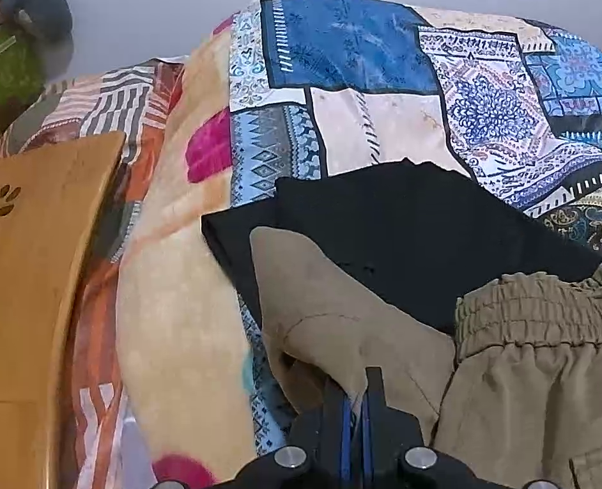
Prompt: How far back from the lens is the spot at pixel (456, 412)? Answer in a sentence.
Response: The scene depth at the spot at pixel (456, 412) is 129 mm.

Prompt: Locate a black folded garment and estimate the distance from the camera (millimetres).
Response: (418, 241), 304 mm

